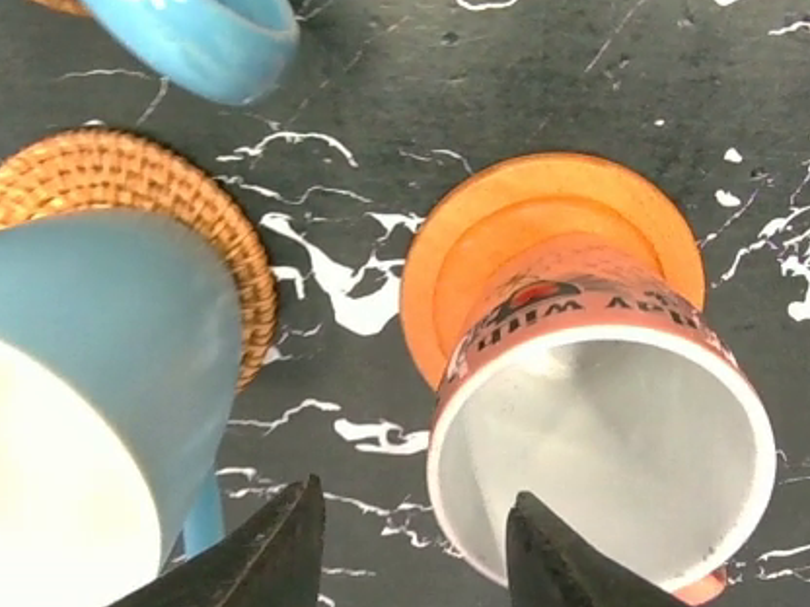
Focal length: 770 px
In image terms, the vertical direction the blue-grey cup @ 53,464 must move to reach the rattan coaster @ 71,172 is up.
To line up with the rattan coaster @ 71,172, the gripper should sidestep left.
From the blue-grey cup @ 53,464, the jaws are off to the right as seen in the photo.
